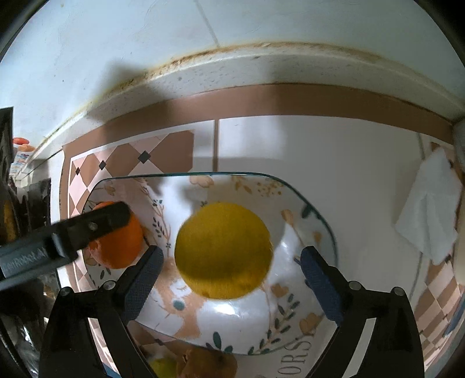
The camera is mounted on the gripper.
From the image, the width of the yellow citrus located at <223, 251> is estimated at 2.2 in.
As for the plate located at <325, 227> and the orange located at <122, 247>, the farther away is the orange.
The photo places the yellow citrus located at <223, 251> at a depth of 3.4 in.
